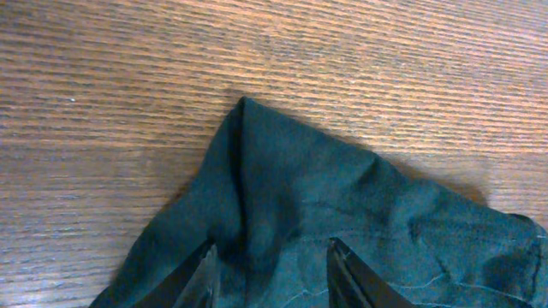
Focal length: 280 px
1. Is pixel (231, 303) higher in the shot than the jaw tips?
No.
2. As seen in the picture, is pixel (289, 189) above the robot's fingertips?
Yes.
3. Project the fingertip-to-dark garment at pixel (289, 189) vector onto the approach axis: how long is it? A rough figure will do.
Approximately 2 cm.
